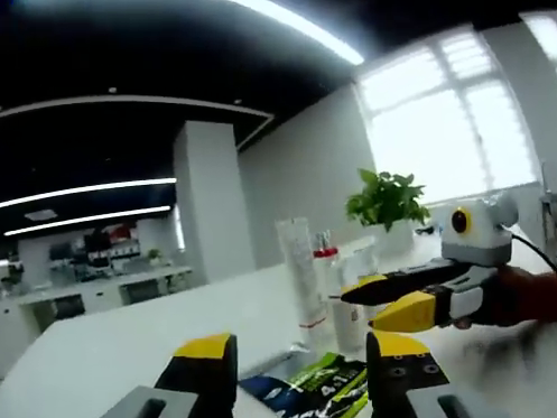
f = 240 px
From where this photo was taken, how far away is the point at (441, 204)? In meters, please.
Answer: 1.91
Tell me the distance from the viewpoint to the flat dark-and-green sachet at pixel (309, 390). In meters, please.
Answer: 0.19
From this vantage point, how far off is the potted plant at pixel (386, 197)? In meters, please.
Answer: 0.91
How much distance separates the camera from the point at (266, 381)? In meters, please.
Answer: 0.22
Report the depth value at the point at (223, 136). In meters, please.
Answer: 3.07
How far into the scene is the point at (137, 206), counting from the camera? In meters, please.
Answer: 5.07
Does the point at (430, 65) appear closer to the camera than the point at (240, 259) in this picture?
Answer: Yes
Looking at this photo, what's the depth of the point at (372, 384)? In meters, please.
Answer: 0.07
